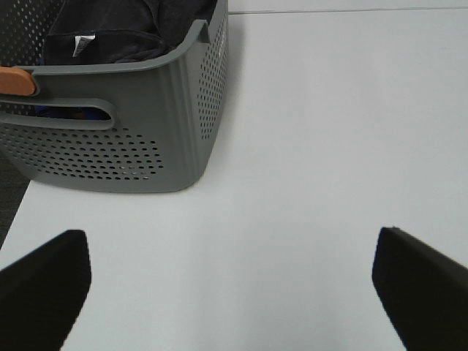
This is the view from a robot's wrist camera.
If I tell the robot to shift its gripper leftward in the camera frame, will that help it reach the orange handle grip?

yes

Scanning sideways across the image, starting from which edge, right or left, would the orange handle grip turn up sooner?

left

